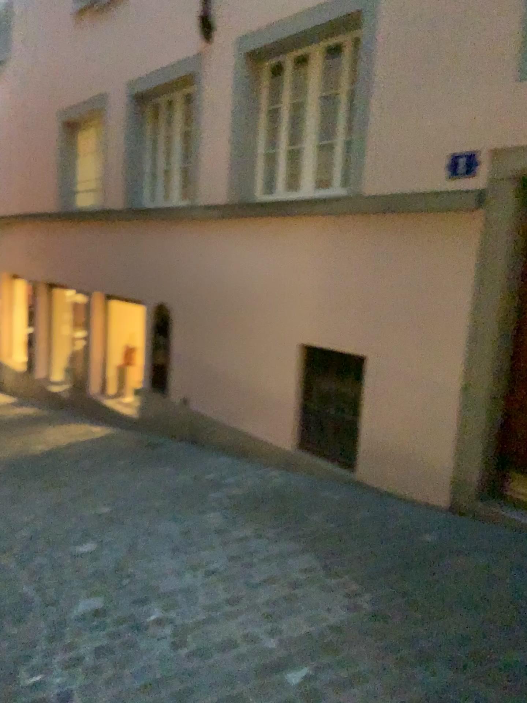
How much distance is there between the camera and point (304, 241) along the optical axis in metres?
4.86

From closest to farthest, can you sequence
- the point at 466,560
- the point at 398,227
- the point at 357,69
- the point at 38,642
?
the point at 38,642, the point at 466,560, the point at 398,227, the point at 357,69

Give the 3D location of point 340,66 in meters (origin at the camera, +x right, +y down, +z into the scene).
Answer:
(0.63, -2.25, 4.77)

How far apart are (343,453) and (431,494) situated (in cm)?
85

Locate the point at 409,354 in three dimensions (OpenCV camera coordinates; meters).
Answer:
(1.03, 0.07, 4.12)

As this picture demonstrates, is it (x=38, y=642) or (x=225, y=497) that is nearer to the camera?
(x=38, y=642)

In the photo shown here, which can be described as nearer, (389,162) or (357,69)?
(389,162)

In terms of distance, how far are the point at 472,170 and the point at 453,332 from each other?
103 centimetres

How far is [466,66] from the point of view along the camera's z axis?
3.71m

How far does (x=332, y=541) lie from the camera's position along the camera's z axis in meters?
3.45

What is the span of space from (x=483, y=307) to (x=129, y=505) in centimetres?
274

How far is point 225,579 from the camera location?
2.96m

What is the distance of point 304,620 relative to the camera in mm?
2551

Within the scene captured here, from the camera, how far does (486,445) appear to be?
3.87 m

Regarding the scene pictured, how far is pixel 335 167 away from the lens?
16.0ft

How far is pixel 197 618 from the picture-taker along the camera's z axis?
259 cm

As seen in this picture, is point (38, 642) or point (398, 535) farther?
point (398, 535)

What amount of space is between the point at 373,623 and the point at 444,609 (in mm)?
357

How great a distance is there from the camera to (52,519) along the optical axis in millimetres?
3932

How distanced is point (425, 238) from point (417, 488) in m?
1.72

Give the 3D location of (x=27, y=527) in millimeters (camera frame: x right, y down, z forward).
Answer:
(-1513, 1180, 3795)

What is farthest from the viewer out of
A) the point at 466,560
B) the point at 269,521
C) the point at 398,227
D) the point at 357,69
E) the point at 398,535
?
the point at 357,69

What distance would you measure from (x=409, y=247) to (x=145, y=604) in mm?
2796
